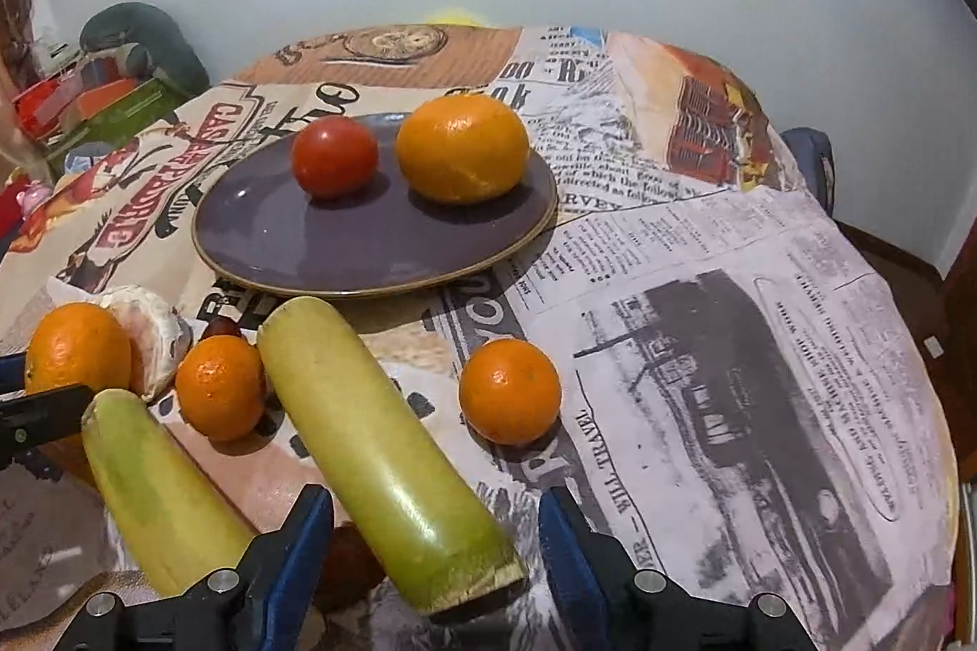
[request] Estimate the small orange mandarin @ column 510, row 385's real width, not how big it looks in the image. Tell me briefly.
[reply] That'd be about 3.2 cm.
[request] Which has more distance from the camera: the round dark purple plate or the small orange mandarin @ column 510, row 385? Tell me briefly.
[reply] The round dark purple plate is the farther one.
